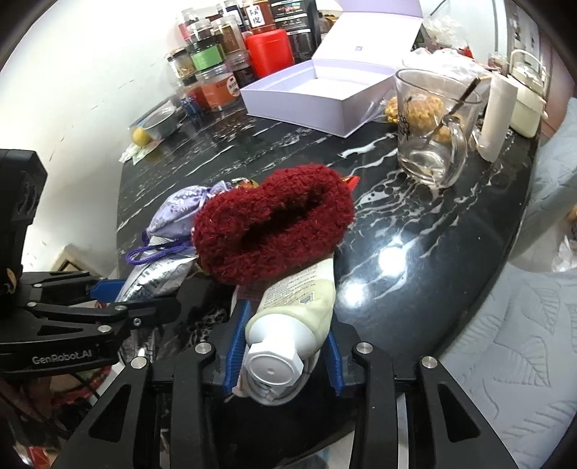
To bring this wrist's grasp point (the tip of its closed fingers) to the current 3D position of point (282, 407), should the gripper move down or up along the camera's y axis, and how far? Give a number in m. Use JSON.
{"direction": "down", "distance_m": 0.079}

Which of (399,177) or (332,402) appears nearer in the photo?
(332,402)

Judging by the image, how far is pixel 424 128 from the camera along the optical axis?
0.146 m

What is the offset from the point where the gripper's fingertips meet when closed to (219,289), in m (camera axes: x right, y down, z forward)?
(-0.060, 0.003, 0.064)

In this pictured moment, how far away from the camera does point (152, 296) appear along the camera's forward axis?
0.415 feet

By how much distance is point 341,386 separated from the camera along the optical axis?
0.206 ft

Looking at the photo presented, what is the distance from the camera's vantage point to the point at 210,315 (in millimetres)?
182

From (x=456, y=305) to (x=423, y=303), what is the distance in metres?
0.032

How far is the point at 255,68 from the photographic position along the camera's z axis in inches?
16.00

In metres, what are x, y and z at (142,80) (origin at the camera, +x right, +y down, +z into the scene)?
(-0.398, -0.469, 0.397)

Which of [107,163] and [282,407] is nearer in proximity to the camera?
[282,407]

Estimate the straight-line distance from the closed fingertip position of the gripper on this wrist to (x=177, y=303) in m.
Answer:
0.075

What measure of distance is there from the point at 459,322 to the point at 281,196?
167 mm

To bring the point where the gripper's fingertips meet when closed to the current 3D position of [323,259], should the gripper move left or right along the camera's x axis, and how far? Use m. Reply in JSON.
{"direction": "right", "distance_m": 0.023}

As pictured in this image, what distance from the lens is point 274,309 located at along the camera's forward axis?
87mm

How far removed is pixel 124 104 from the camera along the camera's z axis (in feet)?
1.358

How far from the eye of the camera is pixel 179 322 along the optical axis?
0.604ft

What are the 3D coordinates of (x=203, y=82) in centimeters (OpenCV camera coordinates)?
(-18.0, -36.6, 37.3)

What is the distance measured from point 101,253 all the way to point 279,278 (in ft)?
2.949

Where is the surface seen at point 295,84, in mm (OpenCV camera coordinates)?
(25, -358, 396)

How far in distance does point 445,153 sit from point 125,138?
750mm

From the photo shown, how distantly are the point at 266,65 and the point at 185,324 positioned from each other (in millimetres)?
538

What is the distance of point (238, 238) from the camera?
12.5cm

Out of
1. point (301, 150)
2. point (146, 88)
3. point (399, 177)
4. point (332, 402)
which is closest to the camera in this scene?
point (332, 402)

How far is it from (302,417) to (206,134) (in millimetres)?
455

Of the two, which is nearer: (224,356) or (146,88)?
(224,356)

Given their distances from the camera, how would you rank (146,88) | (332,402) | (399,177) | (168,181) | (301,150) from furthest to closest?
(146,88)
(168,181)
(301,150)
(399,177)
(332,402)
